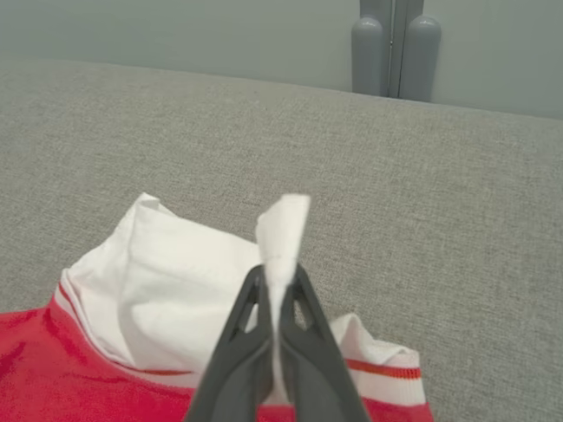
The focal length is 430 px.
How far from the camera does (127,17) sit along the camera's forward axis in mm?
668

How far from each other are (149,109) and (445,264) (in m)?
0.23

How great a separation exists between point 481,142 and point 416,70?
355mm

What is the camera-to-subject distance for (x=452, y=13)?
515 mm

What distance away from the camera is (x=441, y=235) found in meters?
0.22

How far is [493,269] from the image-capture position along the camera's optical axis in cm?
20.6

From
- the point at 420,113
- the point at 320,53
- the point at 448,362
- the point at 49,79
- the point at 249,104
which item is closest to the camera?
the point at 448,362

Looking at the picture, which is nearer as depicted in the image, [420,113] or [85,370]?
[85,370]

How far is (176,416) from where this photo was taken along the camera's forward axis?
0.17 meters

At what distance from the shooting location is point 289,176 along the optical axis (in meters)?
0.26

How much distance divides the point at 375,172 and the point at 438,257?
0.212 feet

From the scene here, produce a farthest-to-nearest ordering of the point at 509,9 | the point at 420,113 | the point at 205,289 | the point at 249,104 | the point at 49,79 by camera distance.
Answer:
the point at 509,9
the point at 49,79
the point at 249,104
the point at 420,113
the point at 205,289

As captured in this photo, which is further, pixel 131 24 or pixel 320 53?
pixel 131 24

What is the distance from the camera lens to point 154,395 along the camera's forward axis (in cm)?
17.6

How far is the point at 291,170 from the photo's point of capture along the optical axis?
259mm

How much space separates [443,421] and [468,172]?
13.6 cm

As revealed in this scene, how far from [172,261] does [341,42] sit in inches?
20.85

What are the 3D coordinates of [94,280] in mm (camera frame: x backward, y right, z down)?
(-163, -74, 27)

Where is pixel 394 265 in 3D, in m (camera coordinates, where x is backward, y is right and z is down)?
(-0.212, 0.055, 0.027)

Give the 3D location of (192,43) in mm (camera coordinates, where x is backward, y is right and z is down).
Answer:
(-668, -138, -256)

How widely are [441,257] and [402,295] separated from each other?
0.096ft

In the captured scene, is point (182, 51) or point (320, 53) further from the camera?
point (182, 51)

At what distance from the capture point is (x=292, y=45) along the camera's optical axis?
0.61 meters
